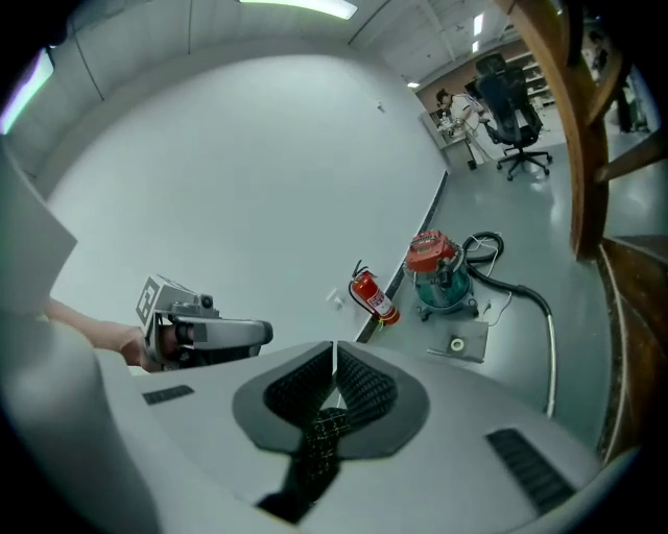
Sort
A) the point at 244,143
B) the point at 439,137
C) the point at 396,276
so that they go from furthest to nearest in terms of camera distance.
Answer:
1. the point at 439,137
2. the point at 396,276
3. the point at 244,143

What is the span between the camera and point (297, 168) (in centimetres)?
82.4

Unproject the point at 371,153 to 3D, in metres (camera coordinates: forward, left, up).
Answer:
(1.114, -0.309, 0.913)

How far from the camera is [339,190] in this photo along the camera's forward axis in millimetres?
959

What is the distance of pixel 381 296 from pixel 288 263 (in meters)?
0.57

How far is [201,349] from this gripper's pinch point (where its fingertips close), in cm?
12.5

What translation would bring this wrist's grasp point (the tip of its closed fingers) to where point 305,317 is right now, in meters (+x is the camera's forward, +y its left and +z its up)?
(0.727, 0.148, -0.240)

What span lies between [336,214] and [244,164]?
0.60 meters

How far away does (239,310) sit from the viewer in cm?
67.6

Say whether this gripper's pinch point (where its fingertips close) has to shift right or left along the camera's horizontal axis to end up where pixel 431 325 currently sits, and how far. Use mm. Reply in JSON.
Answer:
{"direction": "right", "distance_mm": 571}

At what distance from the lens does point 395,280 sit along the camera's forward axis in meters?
1.18

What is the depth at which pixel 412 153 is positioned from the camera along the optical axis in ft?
4.74

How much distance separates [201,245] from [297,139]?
0.83 metres

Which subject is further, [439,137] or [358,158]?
[439,137]

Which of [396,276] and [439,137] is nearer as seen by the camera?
[396,276]

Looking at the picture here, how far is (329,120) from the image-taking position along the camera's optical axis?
93.0 centimetres

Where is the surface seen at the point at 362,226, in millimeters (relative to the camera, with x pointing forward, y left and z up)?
(1041, -200, 259)

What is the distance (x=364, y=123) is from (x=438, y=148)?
5.443ft

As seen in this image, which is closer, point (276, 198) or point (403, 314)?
point (276, 198)

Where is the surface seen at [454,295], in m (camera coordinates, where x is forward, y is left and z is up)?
(0.675, -0.617, -0.158)

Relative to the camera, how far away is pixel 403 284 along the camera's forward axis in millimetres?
1185

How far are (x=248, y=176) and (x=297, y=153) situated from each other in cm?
33.5

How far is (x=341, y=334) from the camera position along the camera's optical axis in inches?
37.16

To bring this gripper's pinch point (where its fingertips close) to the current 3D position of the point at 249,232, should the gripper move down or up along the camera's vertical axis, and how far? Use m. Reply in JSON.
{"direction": "up", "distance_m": 0.213}

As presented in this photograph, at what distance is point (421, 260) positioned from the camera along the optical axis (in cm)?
62.7

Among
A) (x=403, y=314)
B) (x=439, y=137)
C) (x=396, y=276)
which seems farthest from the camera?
(x=439, y=137)

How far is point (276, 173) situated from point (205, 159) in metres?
0.39
